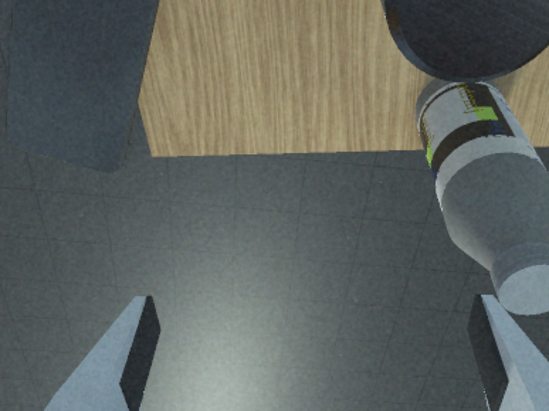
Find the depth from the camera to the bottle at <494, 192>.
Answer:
23.6 cm.
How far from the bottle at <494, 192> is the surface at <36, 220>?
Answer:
32.6 cm.
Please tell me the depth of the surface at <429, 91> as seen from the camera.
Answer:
32.2 cm.
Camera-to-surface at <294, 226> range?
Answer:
40.6 cm.
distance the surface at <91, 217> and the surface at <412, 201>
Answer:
23.3 cm.
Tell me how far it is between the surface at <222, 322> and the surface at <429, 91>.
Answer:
26.8 cm.
